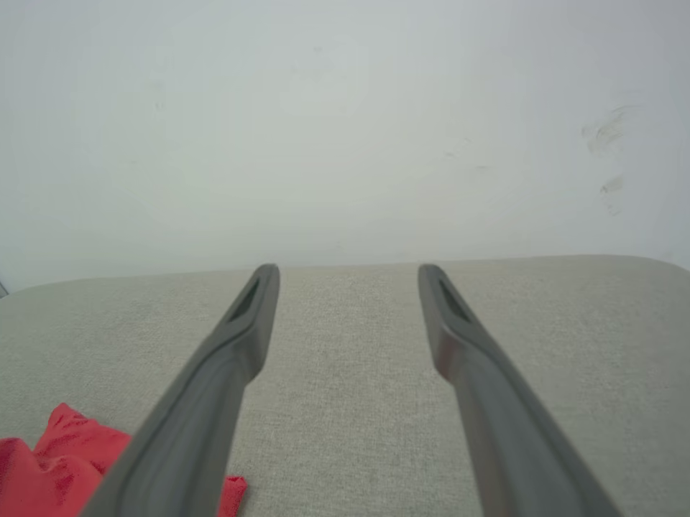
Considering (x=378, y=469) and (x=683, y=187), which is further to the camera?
(x=683, y=187)

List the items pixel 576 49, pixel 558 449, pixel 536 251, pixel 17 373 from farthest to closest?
pixel 536 251, pixel 576 49, pixel 17 373, pixel 558 449

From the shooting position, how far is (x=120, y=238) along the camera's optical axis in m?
0.796

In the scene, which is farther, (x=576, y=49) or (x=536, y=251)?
(x=536, y=251)

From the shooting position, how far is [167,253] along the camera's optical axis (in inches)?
31.11

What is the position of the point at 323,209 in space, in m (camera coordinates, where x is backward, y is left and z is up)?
(-0.669, 0.042, 0.095)

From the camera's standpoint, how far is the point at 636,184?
55.1 cm

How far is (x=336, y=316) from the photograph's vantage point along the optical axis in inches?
15.47

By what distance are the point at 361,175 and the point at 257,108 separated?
8.36 inches

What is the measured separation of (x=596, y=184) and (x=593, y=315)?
33.2 centimetres

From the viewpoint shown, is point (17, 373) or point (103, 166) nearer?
point (17, 373)

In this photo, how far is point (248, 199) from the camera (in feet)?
2.246

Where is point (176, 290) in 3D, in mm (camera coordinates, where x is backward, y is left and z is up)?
(-515, 249, -47)

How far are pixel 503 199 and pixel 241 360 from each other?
2.027 ft

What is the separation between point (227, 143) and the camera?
0.633m

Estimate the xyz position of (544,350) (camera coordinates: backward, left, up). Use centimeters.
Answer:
(-30.9, -17.8, -8.2)

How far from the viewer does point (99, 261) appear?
846 millimetres

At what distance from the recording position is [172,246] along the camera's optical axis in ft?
2.547

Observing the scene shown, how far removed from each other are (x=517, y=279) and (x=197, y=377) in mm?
416

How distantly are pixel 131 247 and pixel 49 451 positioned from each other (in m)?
0.625

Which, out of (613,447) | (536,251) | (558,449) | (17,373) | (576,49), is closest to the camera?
(558,449)

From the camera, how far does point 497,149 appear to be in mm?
564

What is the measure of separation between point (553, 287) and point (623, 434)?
0.185m
